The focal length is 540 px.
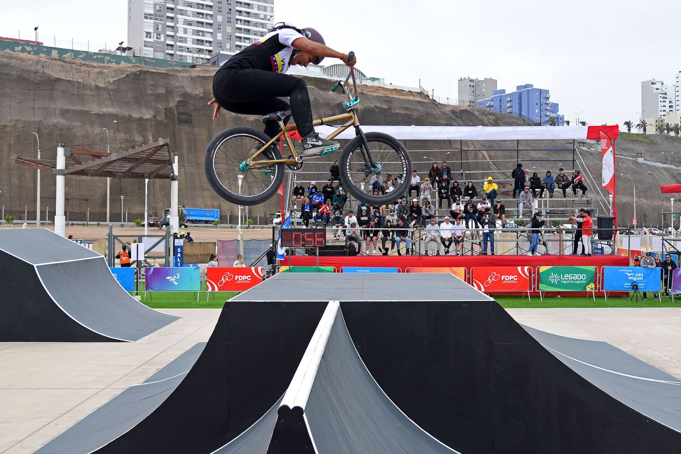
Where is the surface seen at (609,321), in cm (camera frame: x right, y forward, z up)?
(730, 1468, -255)

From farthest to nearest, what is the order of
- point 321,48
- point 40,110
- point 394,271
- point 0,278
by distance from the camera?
point 40,110 > point 394,271 > point 0,278 > point 321,48

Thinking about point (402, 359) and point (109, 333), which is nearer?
point (402, 359)

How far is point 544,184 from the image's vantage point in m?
22.7

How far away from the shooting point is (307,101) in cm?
548

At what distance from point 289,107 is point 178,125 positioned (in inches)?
2950

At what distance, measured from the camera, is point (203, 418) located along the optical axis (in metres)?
5.79

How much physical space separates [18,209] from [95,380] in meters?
66.2

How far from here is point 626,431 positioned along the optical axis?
5602 millimetres

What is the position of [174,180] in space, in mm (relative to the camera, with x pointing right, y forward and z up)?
(-6575, 21406, 1840)

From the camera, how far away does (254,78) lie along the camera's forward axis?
17.7 feet

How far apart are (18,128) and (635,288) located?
71965 millimetres

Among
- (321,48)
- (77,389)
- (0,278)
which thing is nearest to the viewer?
(321,48)

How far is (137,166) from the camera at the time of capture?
19.6m

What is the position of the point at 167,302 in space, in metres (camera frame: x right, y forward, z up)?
(-6.05, 18.92, -2.66)

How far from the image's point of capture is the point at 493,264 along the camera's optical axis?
1952 centimetres

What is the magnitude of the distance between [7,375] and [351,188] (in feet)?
24.8

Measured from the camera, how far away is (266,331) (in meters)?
5.93

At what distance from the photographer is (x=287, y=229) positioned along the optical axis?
690 inches

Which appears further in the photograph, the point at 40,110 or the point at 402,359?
the point at 40,110

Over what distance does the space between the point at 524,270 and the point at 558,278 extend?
1223mm

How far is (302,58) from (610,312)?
46.6 ft
